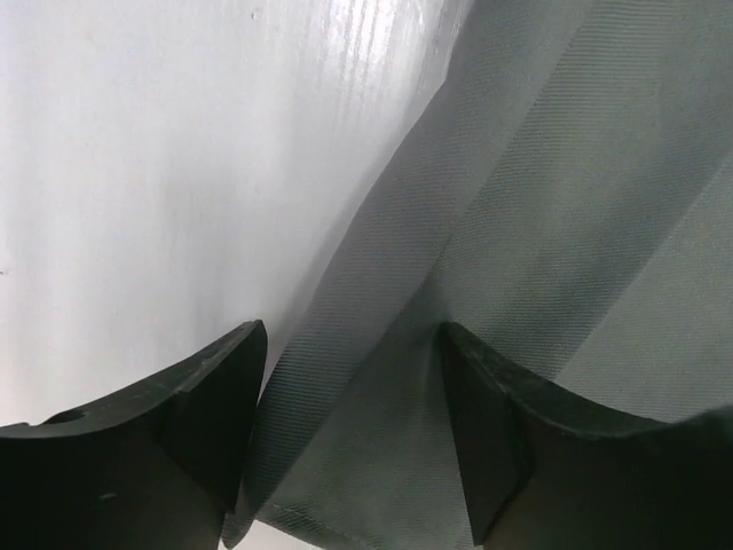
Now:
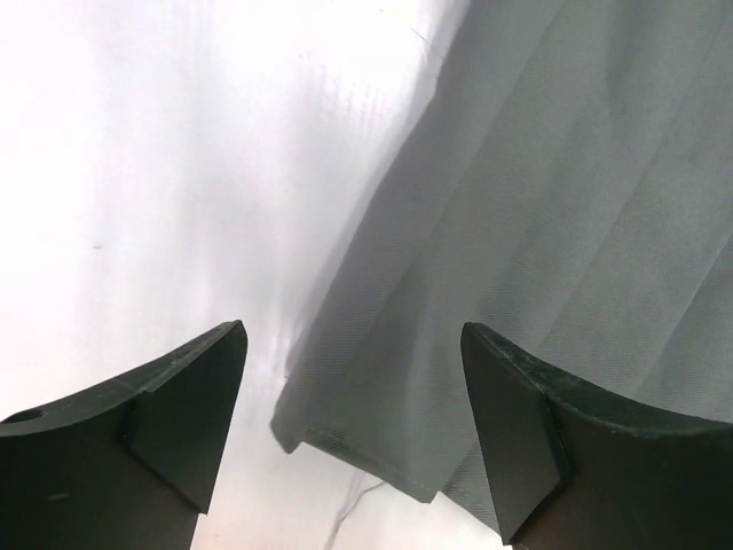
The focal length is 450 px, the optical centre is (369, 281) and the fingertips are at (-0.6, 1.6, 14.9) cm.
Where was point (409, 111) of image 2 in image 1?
[413, 97]
